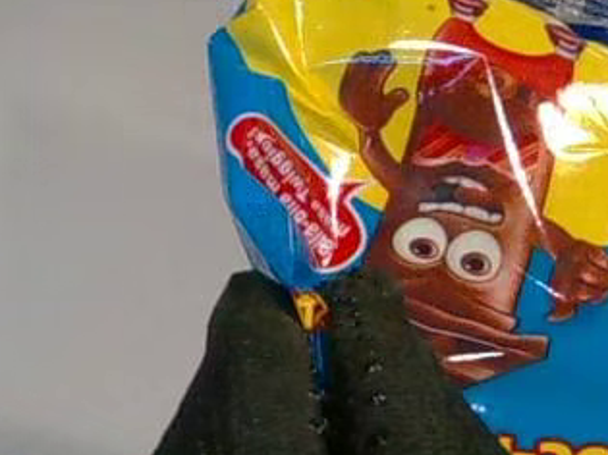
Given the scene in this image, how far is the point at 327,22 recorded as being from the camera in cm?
11.5

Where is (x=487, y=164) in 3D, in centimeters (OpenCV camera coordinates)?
(2.6, -0.9, 11.3)

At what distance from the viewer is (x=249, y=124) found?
109 mm

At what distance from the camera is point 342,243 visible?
0.107 m

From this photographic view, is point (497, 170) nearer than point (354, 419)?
No

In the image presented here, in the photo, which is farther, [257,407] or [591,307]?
[591,307]

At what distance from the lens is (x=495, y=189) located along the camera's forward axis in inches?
4.45

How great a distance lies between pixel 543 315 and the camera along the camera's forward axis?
0.363 ft

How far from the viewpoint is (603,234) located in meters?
0.114

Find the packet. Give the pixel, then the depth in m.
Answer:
(556, 249), 0.114 m

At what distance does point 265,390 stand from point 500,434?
47mm

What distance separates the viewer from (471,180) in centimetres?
11.3

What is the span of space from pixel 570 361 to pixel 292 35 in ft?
0.197

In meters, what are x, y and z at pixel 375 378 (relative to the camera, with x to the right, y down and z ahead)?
(0.007, 0.014, 0.073)

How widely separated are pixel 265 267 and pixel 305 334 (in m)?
0.019

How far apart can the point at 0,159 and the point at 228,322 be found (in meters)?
0.242

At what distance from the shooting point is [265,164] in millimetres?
107
